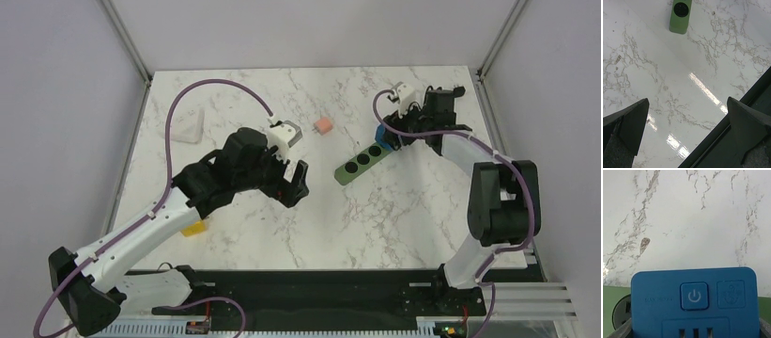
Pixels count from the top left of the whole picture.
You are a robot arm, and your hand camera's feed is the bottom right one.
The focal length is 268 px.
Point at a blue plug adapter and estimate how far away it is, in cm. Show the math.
Pixel: (696, 303)
Edges: (634, 336), (759, 330)
Size in the image = √((759 − 634)² + (336 − 330)²) = 125 px
Actual size ≈ 5.7 cm
Distance from the camera = focal length × actual size ÷ size in the image = 268 × 5.7 ÷ 125 = 12.2 cm
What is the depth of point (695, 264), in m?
0.236
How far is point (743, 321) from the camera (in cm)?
12.2
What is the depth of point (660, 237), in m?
0.237
